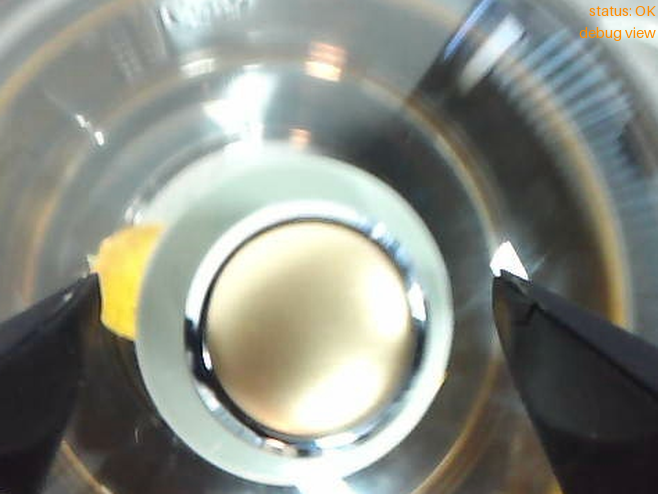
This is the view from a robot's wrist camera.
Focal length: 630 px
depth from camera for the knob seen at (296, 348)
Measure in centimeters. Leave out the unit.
12
